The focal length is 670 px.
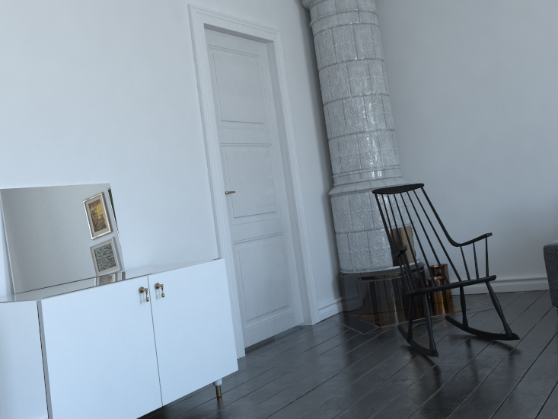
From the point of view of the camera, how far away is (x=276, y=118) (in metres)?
5.55

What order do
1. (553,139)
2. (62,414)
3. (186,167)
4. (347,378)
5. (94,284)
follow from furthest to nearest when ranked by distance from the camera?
(94,284), (553,139), (186,167), (347,378), (62,414)

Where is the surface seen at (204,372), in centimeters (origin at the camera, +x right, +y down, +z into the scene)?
(-38, 83, 357)

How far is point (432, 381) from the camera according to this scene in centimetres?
344

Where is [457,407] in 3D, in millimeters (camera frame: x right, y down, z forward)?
(782, 860, 3002)

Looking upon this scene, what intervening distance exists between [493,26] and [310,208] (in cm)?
222

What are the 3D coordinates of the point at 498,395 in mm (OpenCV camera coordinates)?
(983, 830, 3056)

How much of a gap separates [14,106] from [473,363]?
2749 mm

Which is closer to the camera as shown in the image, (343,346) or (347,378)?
(347,378)

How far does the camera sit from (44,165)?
3540mm

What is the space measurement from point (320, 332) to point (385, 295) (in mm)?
745

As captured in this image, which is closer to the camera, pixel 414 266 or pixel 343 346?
pixel 343 346

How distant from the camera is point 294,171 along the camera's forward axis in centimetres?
555

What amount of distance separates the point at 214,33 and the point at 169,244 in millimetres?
1695

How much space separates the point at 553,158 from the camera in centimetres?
539

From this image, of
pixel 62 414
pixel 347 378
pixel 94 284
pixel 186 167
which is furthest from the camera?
pixel 94 284

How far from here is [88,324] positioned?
2.98 m

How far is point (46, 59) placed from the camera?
142 inches

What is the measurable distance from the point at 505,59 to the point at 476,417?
142 inches

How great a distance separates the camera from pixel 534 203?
18.1ft

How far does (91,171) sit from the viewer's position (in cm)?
380

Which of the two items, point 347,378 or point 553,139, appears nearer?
point 347,378

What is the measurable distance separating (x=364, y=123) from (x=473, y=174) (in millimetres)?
1060
